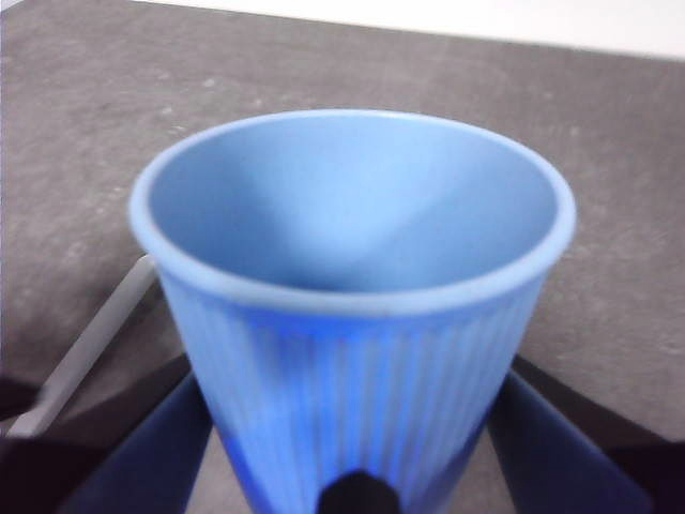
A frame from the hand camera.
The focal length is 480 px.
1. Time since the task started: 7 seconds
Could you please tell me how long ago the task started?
The task started 7 seconds ago.
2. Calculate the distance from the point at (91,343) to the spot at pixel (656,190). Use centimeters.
48 cm
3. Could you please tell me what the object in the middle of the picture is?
A blue cup
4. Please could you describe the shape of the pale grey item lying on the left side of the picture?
Long, thin and straight
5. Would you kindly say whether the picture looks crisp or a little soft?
The picture looks a little soft, without crisp fine detail.
